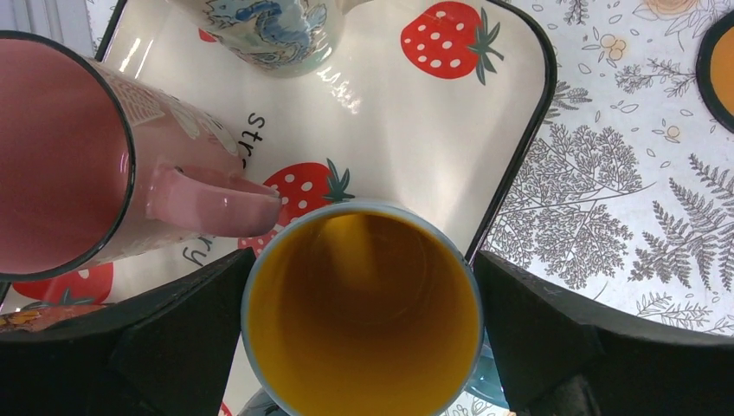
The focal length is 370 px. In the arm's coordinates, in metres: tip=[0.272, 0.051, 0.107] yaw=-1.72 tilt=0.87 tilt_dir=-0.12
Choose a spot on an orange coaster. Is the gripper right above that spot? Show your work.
Orange coaster: pixel (714, 64)
Where the gripper would land: (367, 246)
Error right in the picture: about 0.220 m
Error up in the picture: about 0.113 m
Picture right, in the arm's axes = (cos(yaw), sin(yaw)) = (cos(-1.72), sin(-1.72)) = (-0.149, -0.989)
Picture up, in the arm's axes = (-sin(yaw), cos(yaw)) = (0.989, -0.149)
Move = error right * picture right + error up * picture up = 0.220 * (-0.149, -0.989) + 0.113 * (0.989, -0.149) = (0.079, -0.234) m
New position = tip + move = (0.272, 0.051) + (0.079, -0.234) = (0.351, -0.183) m
Distance to move = sqrt(0.079^2 + (-0.234)^2) = 0.247 m
Lined up (within 0.02 m)? 0.247 >= 0.02, so no
